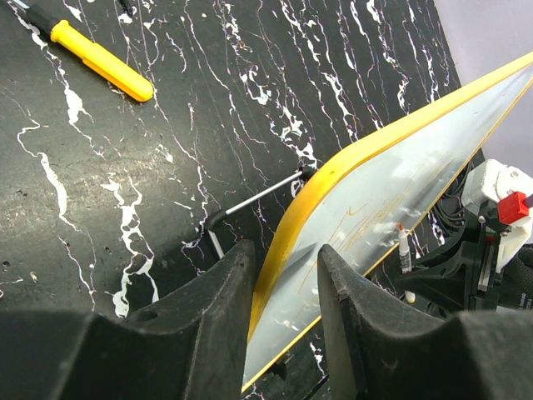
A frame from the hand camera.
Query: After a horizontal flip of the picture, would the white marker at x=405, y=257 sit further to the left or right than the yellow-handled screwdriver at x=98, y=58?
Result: left
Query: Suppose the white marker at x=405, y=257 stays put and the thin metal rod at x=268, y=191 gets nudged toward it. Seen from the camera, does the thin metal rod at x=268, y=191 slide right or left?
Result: right
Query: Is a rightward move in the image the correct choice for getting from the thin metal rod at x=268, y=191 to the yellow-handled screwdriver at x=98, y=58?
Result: no
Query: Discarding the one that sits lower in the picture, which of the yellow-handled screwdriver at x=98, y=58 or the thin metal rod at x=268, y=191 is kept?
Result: the yellow-handled screwdriver
